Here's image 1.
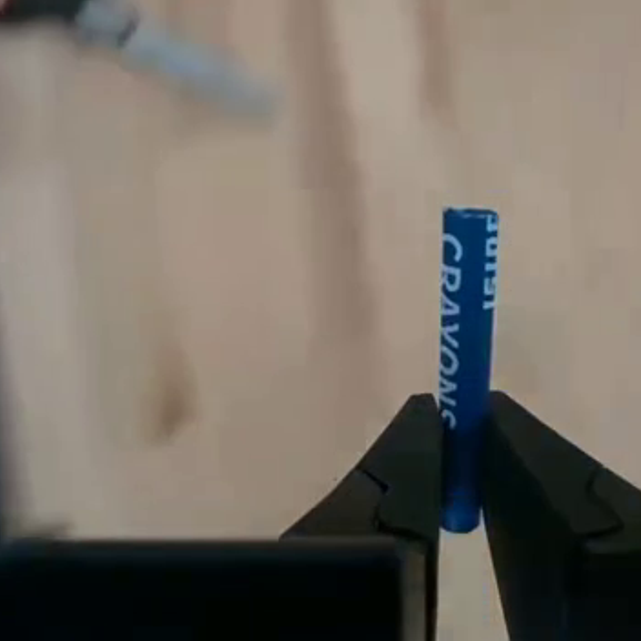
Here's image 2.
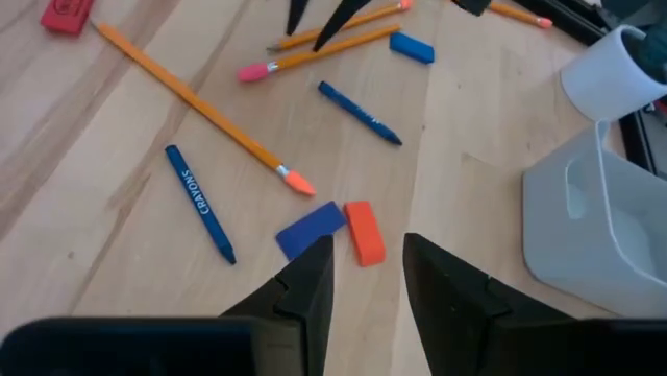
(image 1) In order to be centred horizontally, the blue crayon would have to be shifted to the left.
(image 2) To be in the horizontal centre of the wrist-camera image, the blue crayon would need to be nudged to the right.
